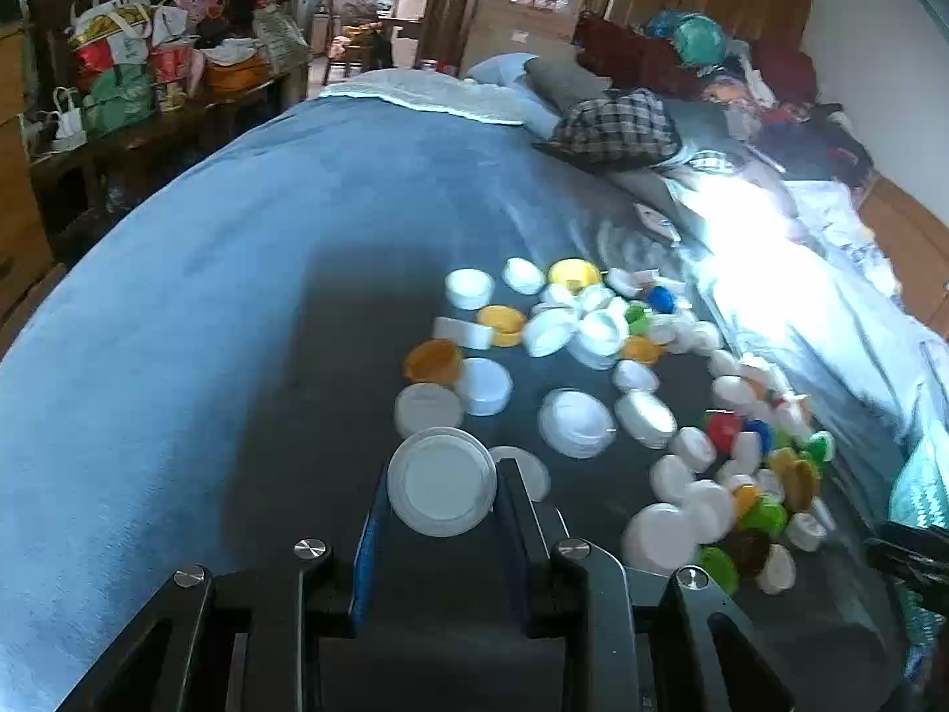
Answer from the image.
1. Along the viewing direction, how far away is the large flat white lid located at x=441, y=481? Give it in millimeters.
111 mm.
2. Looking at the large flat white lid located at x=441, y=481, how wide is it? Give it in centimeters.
3.1 cm.
